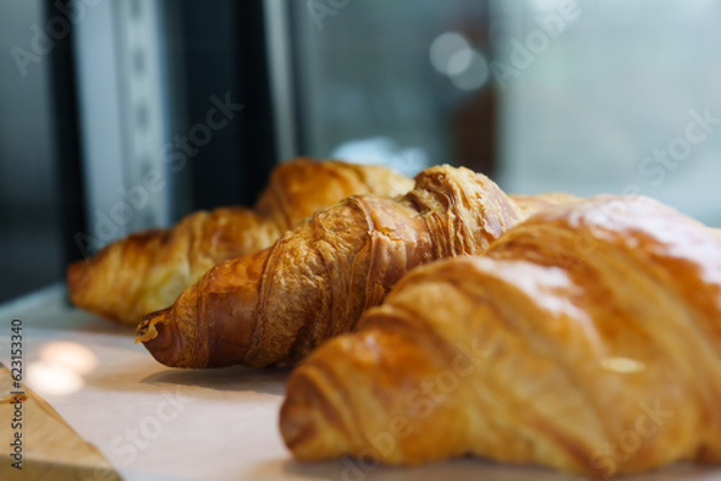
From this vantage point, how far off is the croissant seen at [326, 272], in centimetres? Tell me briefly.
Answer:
The croissant seen at [326, 272] sits 34 centimetres from the camera.
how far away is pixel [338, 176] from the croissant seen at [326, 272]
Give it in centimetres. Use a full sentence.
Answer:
The distance of the croissant seen at [326, 272] from pixel [338, 176] is about 9 centimetres.
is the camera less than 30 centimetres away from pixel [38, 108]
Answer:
no
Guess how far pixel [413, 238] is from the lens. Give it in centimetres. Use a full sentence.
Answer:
As far as I can tell, pixel [413, 238] is 34 centimetres from the camera.
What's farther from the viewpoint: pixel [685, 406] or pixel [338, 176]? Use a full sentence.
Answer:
From the camera's viewpoint, the farther of pixel [685, 406] and pixel [338, 176] is pixel [338, 176].
